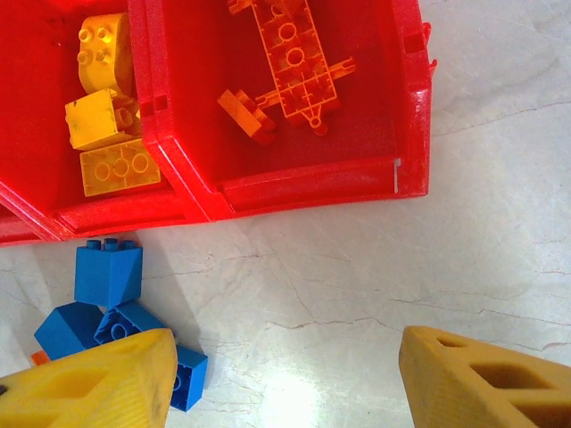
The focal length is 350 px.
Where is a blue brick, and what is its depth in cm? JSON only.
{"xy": [108, 269], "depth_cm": 23.7}
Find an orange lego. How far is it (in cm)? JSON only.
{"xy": [238, 106], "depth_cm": 19.9}
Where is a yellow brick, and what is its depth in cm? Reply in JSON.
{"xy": [123, 165], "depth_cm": 23.9}
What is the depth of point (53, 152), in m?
0.236
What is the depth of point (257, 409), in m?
0.238
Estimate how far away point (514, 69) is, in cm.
19.1
